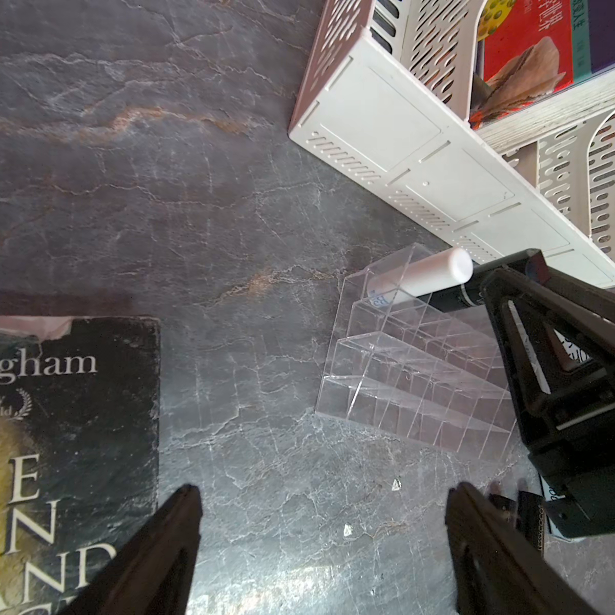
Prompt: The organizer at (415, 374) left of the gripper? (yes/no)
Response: no

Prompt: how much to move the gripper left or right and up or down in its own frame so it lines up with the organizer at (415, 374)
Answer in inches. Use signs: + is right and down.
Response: (2.8, 3.1)

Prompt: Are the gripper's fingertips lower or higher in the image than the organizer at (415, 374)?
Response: lower

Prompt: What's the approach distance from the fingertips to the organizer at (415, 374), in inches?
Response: 6.1

